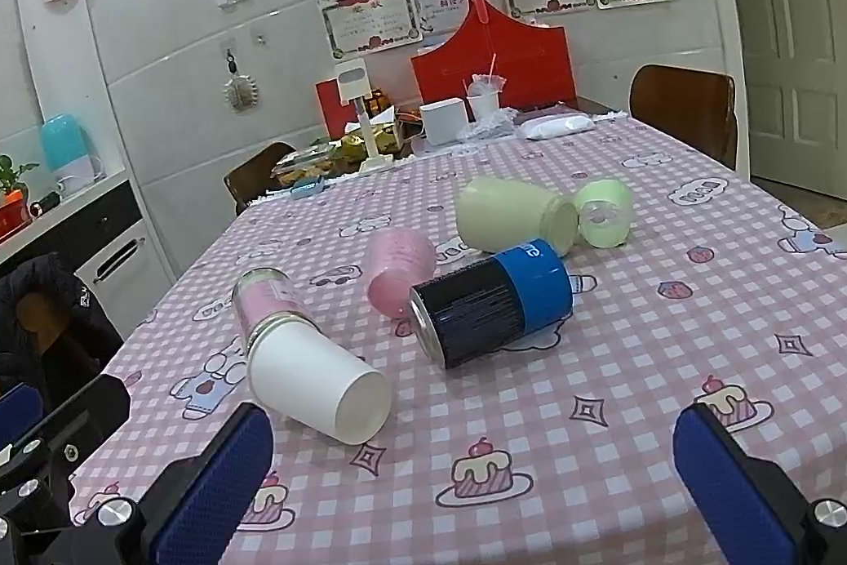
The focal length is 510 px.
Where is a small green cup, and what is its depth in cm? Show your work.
Pixel: (603, 211)
Edges: (603, 179), (603, 248)
Size in pixels = 248 − 179 = 69 px
True size ≈ 7.0 cm
Depth = focal length × true size / size in pixels = 510 × 7.0 / 69 = 51.7 cm
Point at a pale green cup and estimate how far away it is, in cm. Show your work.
Pixel: (511, 216)
Edges: (455, 212), (577, 219)
Size in pixels = √((577 − 455)² + (219 − 212)²) = 122 px
True size ≈ 12.2 cm
Depth = focal length × true size / size in pixels = 510 × 12.2 / 122 = 51.0 cm
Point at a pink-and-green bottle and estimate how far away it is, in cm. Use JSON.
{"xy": [268, 299], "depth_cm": 40.0}
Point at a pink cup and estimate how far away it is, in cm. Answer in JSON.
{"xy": [397, 269], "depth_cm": 43.8}
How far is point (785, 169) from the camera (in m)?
2.23
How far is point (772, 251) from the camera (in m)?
0.41
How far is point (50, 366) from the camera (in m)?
0.87
